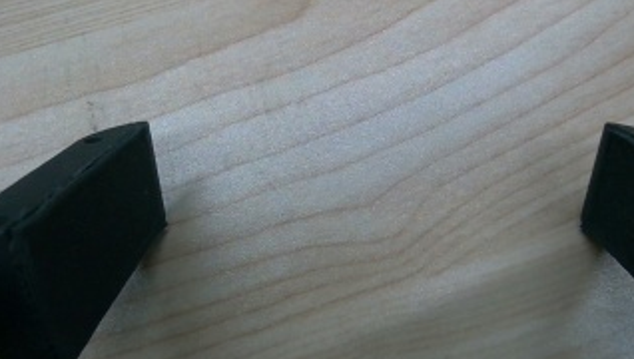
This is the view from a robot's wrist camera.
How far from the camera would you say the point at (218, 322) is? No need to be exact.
Around 10cm.
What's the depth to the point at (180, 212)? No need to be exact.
Approximately 10cm.
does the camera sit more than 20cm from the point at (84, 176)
no
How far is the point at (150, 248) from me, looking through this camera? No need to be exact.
Estimated at 10cm.
